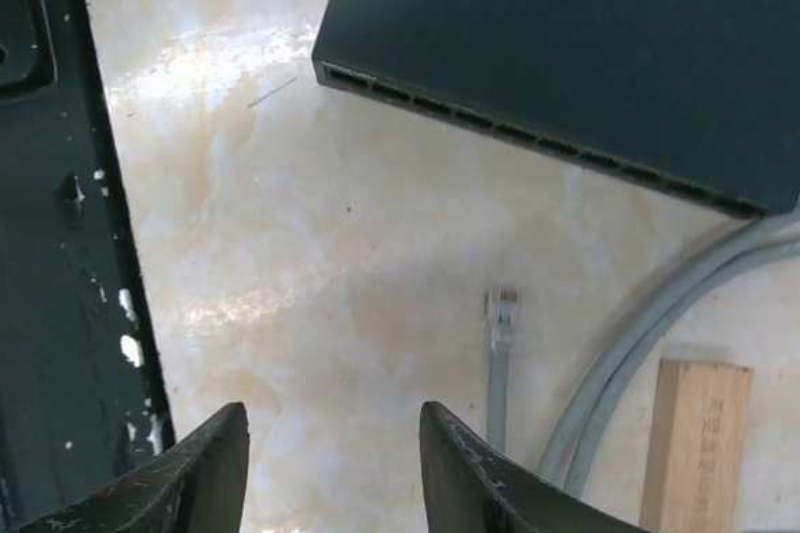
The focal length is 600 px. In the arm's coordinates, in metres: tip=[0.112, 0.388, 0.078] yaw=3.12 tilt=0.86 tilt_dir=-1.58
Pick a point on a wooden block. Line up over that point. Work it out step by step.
Wooden block: at (704, 389)
Going straight down, the gripper lands at: (340, 389)
Error right in the image ~ 0.122 m
Error up in the image ~ 0.004 m
Image right, in the arm's axes = (cos(yaw), sin(yaw)) = (cos(3.12), sin(3.12)) = (-1.000, 0.022)
Image up, in the arm's axes = (-sin(yaw), cos(yaw)) = (-0.022, -1.000)
Move = error right * image right + error up * image up = 0.122 * (-1.000, 0.022) + 0.004 * (-0.022, -1.000) = (-0.122, -0.001) m
New position = tip + move = (0.112, 0.388) + (-0.122, -0.001) = (-0.010, 0.387) m
Length of the move = sqrt((-0.122)**2 + (-0.001)**2) = 0.122 m
Already lined up (within 0.02 m)? 0.122 >= 0.02, so no
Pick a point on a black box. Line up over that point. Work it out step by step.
Black box: at (672, 92)
Going straight down, the gripper lands at: (340, 389)
Error right in the image ~ 0.103 m
Error up in the image ~ 0.096 m
Image right, in the arm's axes = (cos(yaw), sin(yaw)) = (cos(3.12), sin(3.12)) = (-1.000, 0.022)
Image up, in the arm's axes = (-sin(yaw), cos(yaw)) = (-0.022, -1.000)
Move = error right * image right + error up * image up = 0.103 * (-1.000, 0.022) + 0.096 * (-0.022, -1.000) = (-0.105, -0.094) m
New position = tip + move = (0.112, 0.388) + (-0.105, -0.094) = (0.007, 0.294) m
Length of the move = sqrt((-0.105)**2 + (-0.094)**2) = 0.141 m
Already lined up (within 0.02 m)? 0.141 >= 0.02, so no
